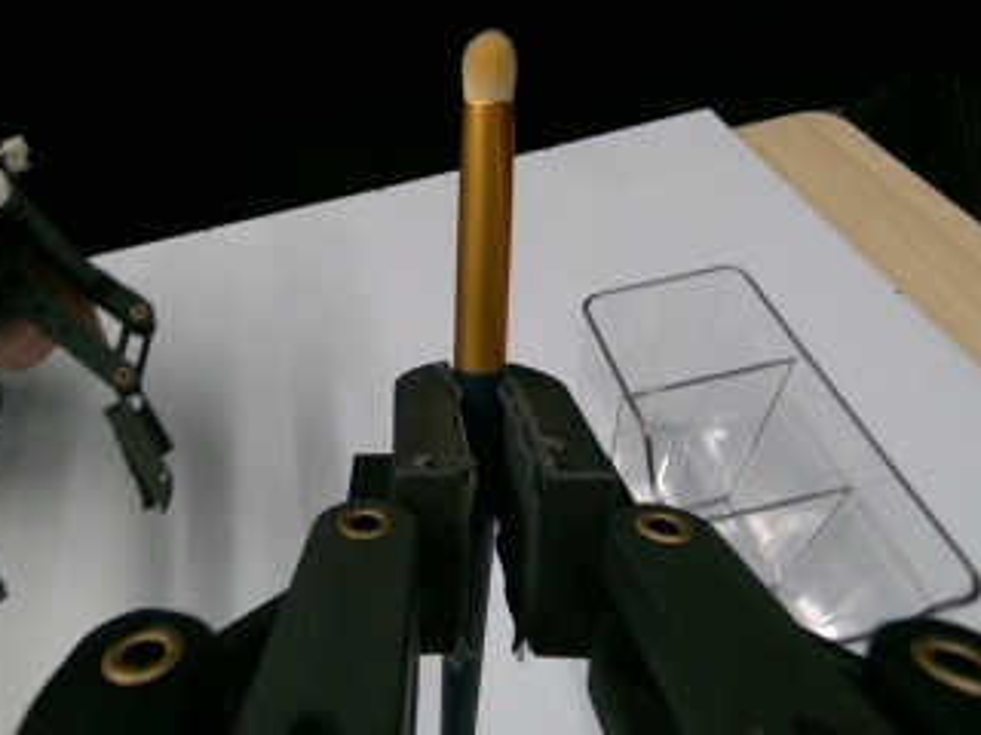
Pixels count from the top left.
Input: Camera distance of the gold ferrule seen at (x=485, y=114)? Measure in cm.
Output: ~8 cm
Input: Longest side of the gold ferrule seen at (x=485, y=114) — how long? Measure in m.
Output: ~0.04 m
